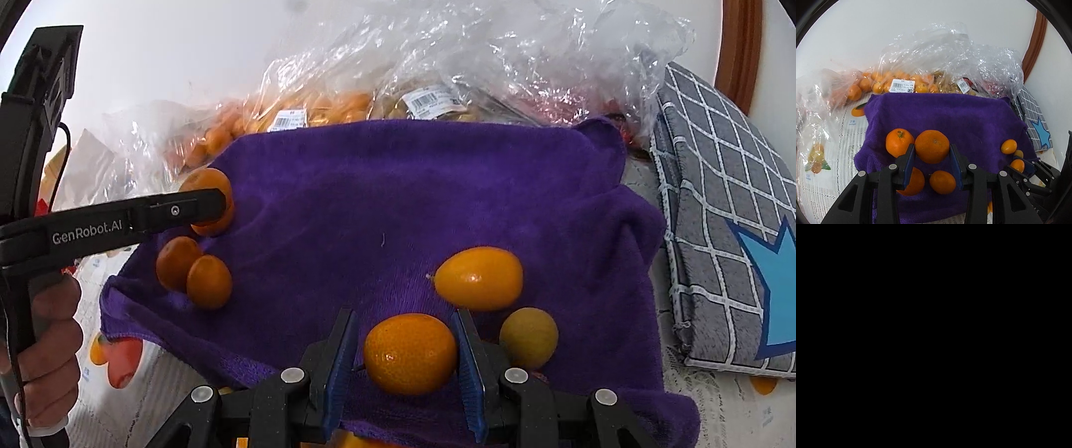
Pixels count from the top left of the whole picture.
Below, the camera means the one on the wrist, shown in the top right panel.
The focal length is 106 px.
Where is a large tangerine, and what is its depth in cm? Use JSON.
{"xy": [931, 146], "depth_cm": 10.5}
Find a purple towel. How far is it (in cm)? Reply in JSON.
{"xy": [951, 114], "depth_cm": 22.9}
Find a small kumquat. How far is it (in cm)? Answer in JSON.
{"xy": [1017, 165], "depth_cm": 12.6}
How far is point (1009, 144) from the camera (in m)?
0.17
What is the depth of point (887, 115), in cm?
17.3
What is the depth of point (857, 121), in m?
0.18
